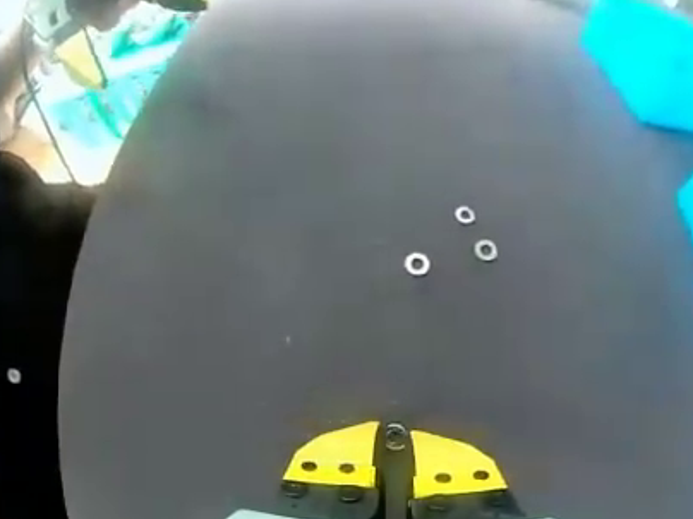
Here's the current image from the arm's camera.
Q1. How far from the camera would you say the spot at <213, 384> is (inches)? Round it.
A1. About 5 inches from the camera.

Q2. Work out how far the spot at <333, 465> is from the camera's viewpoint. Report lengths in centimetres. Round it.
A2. Roughly 8 centimetres from the viewpoint.

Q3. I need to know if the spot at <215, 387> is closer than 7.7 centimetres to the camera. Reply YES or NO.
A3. NO

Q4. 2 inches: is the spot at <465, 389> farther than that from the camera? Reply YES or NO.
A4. YES

